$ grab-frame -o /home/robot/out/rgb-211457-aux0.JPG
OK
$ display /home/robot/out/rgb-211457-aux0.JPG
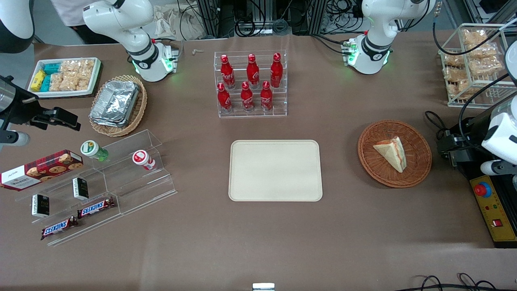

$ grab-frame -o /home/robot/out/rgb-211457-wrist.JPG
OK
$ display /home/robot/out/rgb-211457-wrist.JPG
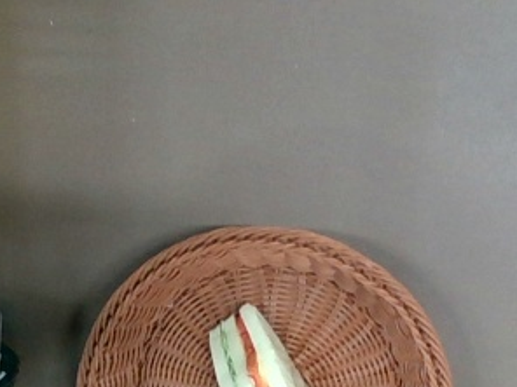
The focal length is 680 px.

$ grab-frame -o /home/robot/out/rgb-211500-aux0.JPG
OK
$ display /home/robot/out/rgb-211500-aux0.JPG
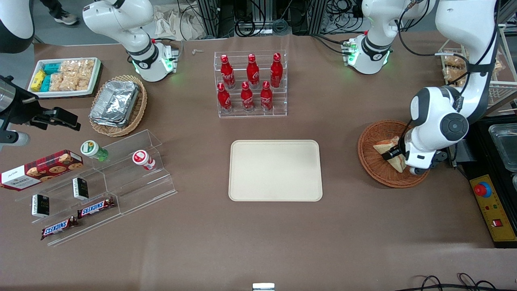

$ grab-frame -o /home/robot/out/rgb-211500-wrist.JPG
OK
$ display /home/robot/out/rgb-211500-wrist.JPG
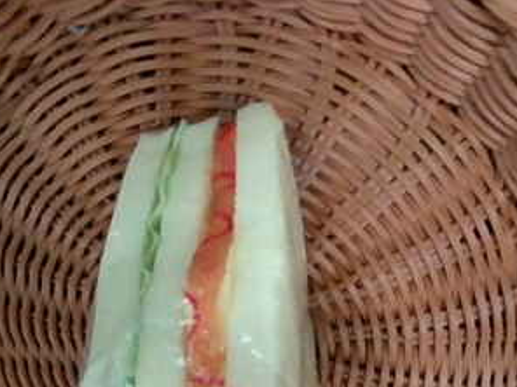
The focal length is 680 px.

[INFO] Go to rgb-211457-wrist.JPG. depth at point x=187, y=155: 556 millimetres
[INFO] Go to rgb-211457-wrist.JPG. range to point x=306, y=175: 546 millimetres
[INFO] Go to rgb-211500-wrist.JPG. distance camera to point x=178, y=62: 219 millimetres
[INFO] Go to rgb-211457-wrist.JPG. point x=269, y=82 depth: 544 millimetres
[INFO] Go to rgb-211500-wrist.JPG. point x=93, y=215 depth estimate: 232 millimetres
